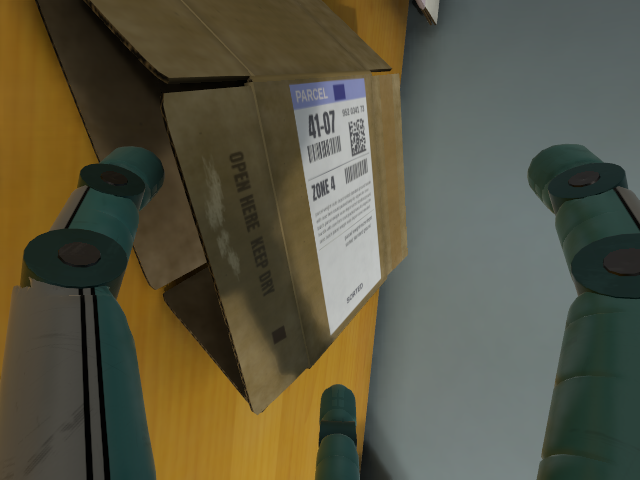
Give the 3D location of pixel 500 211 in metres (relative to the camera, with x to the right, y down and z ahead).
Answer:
(0.176, -0.028, 0.325)

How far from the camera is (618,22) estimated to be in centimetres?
27.7

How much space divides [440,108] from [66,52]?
1.092ft

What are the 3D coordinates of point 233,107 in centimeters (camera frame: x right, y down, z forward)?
(-3.0, -4.7, 11.7)

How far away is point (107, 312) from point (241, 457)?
0.678ft

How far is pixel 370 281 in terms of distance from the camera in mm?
224

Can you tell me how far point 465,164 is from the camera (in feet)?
1.127

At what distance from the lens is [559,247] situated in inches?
11.75

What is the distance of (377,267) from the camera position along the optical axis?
0.230 metres

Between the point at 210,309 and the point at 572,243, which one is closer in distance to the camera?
the point at 572,243

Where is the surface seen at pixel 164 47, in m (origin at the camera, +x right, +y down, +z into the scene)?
(-0.049, -0.061, 0.106)

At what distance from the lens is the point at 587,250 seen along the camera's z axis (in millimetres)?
71

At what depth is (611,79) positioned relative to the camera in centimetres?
27.9

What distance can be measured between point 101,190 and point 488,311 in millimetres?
341

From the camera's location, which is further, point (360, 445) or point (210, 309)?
point (360, 445)

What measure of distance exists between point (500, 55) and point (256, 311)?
347 mm

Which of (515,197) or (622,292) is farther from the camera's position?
(515,197)

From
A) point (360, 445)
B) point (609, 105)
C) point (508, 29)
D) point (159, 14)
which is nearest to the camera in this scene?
point (159, 14)

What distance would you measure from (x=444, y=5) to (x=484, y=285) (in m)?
0.299

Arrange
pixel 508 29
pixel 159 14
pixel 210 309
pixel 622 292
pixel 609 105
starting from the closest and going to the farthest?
pixel 622 292, pixel 159 14, pixel 210 309, pixel 609 105, pixel 508 29

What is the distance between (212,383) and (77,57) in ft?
0.560

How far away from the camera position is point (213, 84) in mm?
172

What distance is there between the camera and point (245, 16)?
0.150m
